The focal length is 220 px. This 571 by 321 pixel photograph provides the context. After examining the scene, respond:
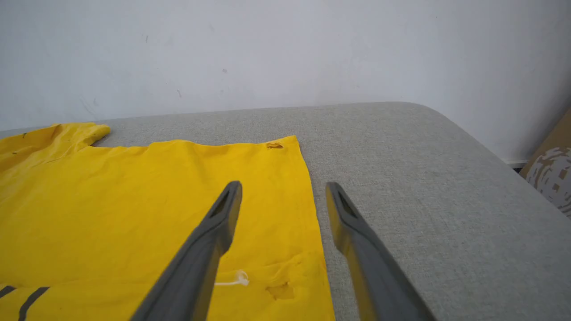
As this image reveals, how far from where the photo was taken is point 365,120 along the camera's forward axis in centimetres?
35.7

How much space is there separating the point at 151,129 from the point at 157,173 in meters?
0.136

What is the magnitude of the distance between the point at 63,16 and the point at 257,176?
1.890 feet

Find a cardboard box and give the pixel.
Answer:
(551, 171)

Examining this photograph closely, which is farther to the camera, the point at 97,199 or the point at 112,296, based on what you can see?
the point at 97,199

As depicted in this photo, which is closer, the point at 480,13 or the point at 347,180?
the point at 347,180

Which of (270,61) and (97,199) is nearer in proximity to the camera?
(97,199)

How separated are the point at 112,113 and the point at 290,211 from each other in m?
0.602

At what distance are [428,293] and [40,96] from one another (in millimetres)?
862

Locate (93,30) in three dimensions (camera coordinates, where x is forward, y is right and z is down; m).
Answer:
(0.450, -0.408, -0.277)

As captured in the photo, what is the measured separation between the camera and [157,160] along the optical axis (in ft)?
0.883

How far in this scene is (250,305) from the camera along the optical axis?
5.92 inches

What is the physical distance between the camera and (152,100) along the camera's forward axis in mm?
542

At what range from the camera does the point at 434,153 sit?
0.280 meters

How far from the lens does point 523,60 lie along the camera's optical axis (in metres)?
0.476

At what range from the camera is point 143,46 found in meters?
0.470

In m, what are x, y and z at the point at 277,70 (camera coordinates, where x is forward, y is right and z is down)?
(0.501, -0.016, -0.203)

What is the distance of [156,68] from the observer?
49.7 cm
